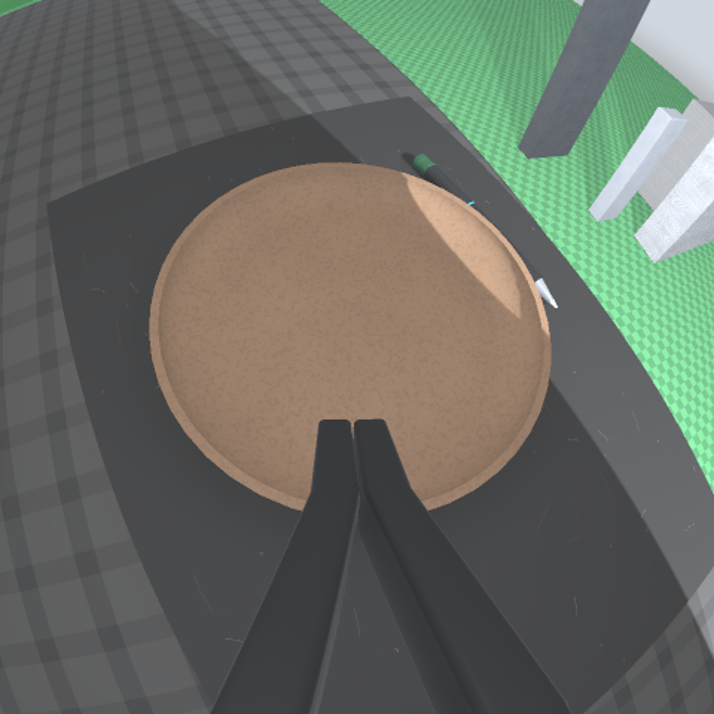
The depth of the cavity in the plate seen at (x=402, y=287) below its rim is 1.5 centimeters.
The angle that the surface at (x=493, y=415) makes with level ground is 25 degrees.
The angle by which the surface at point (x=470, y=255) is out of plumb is 67 degrees.
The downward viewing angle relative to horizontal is 63 degrees.
